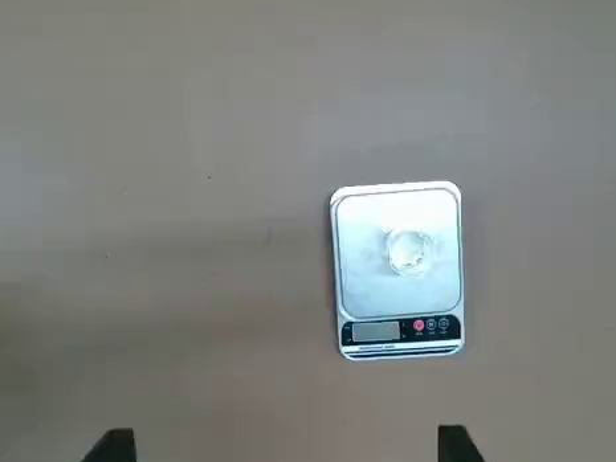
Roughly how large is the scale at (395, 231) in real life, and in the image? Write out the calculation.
True span ≈ 20.1 cm
Opposite edges: (394, 184), (403, 357)
Span in pixels = √((403 − 394)² + (357 − 184)²) = 173 px
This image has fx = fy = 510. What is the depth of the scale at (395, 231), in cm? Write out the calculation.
Distance = focal length × true span ÷ span in pixels = 510 × 20.1 ÷ 173 = 59.3 cm
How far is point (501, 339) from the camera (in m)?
0.613
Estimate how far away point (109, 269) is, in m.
0.608
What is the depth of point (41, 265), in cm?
60.8
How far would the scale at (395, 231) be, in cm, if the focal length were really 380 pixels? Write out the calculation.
Distance = focal length × true span ÷ span in pixels = 380 × 20.1 ÷ 173 = 44.2 cm
